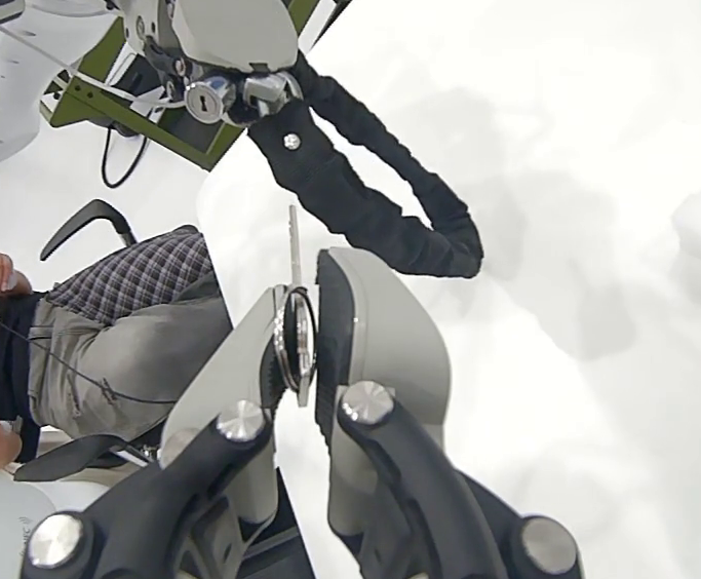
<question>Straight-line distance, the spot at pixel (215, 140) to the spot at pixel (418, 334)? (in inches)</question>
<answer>42.5</answer>
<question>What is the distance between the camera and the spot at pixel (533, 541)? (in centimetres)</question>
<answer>7.3</answer>
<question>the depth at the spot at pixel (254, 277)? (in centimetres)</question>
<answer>62.8</answer>
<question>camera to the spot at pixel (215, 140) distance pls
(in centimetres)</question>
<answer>107.4</answer>
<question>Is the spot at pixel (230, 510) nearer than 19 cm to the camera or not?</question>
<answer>Yes.</answer>
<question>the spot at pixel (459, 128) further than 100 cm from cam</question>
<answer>No.</answer>
